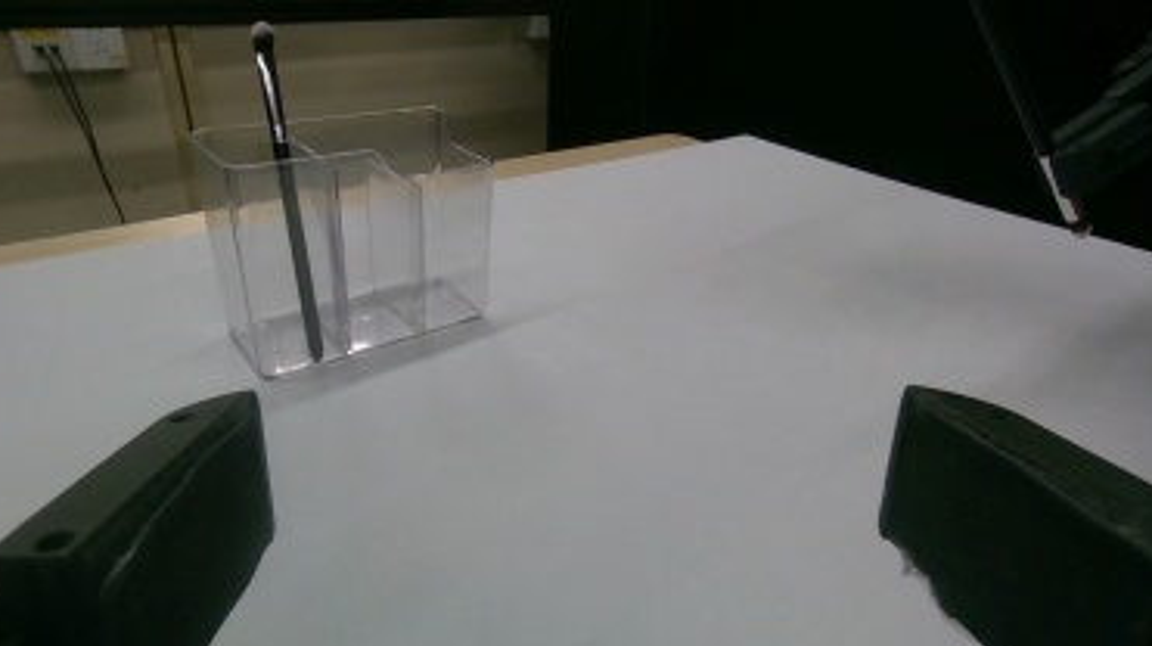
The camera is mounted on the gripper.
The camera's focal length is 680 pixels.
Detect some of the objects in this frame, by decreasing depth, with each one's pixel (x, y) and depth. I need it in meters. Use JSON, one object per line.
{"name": "white power outlet", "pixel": [79, 48], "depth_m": 1.198}
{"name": "clear plastic organizer", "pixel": [377, 225], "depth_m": 0.304}

